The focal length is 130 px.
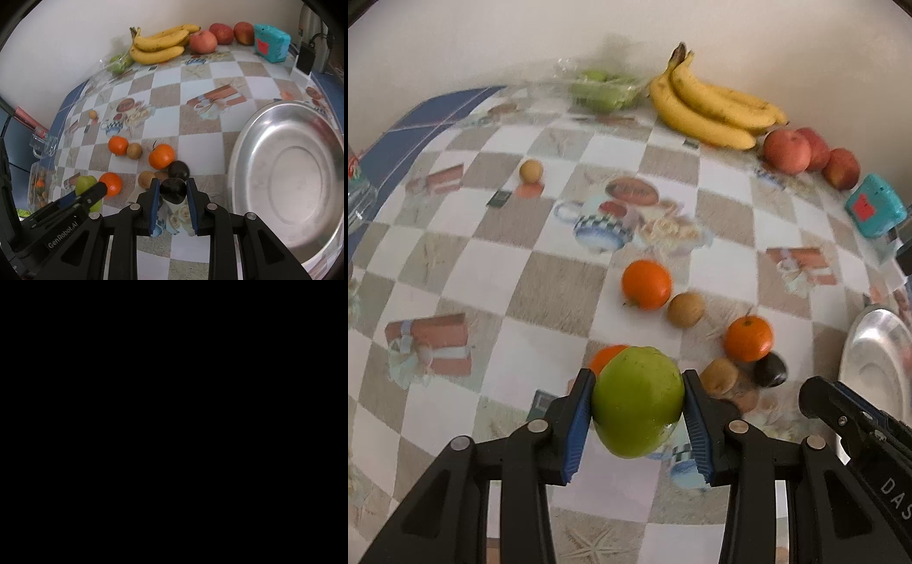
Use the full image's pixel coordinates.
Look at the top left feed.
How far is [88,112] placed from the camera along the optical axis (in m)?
0.33

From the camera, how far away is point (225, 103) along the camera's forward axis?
0.636 feet

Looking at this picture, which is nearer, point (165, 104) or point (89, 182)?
point (89, 182)

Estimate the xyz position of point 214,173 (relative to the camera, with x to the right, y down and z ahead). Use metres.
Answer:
(0.055, 0.033, 0.162)

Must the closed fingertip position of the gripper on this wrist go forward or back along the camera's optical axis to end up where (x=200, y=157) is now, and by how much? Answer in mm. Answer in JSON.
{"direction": "forward", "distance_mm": 48}

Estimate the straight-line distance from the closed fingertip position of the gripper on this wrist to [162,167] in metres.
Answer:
0.04

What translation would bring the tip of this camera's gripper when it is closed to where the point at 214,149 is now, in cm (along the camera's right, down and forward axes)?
(5.8, -3.5, 4.5)

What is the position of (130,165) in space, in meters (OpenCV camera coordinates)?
(-0.068, 0.029, 0.209)

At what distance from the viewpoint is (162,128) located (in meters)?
0.22

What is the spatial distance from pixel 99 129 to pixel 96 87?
0.23 metres

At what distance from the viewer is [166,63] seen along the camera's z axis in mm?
291

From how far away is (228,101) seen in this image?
0.19 m

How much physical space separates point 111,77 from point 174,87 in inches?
11.02

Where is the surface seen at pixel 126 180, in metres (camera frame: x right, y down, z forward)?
(-0.071, 0.052, 0.200)

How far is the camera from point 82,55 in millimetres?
373

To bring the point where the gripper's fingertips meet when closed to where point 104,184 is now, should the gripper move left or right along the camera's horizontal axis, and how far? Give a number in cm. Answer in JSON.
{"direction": "left", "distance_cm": 8.3}

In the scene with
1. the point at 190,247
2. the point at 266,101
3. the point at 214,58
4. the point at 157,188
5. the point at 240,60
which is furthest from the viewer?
the point at 214,58

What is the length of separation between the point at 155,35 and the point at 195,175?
1.266 ft

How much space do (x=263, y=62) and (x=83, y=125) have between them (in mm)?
497

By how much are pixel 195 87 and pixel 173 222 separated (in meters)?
0.23

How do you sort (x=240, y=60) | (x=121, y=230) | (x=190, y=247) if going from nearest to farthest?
(x=121, y=230) < (x=190, y=247) < (x=240, y=60)

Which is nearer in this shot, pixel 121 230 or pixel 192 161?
pixel 121 230

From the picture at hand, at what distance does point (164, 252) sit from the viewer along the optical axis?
0.14 meters

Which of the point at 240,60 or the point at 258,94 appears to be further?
the point at 240,60

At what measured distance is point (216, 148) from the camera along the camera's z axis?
174 mm

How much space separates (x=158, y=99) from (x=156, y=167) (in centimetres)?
14.1

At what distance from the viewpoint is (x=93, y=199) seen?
4.65 inches
